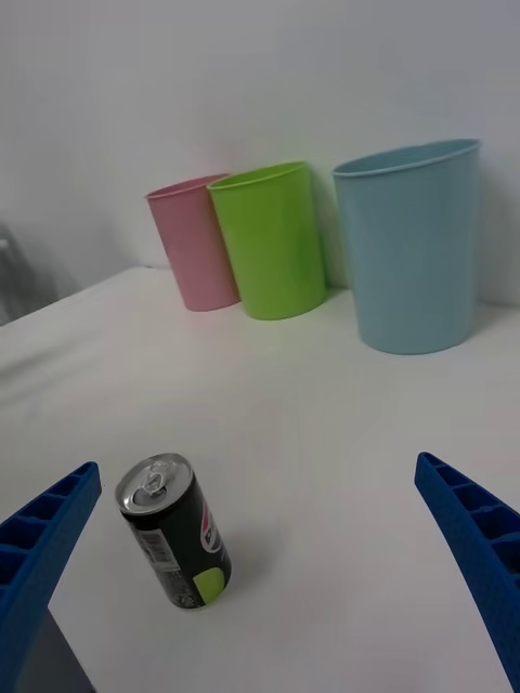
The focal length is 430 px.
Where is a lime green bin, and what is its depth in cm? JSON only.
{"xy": [270, 240], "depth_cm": 63.5}
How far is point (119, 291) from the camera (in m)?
1.057
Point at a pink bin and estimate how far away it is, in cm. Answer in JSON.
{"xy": [195, 244], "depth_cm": 73.4}
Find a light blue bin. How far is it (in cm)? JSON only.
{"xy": [412, 258], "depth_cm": 46.1}
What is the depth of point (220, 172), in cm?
81.7
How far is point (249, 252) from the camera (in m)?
0.654
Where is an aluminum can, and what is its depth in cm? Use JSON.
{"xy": [174, 530], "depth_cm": 26.4}
